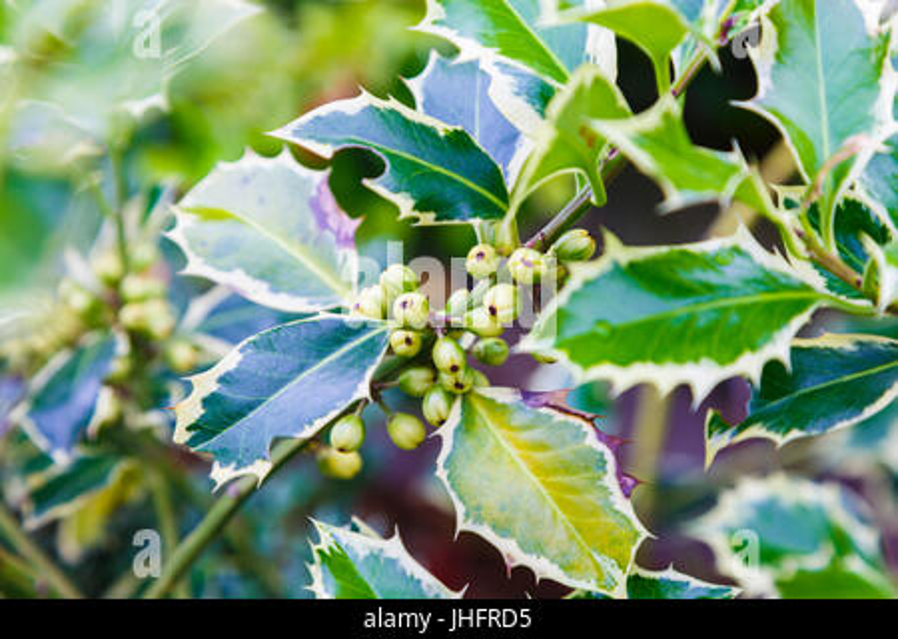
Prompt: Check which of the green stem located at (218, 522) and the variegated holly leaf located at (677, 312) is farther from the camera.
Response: Looks like the green stem.

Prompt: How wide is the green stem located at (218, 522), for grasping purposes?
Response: Somewhere near 0.5cm.

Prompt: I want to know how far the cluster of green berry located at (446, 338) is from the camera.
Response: About 24.9cm from the camera.

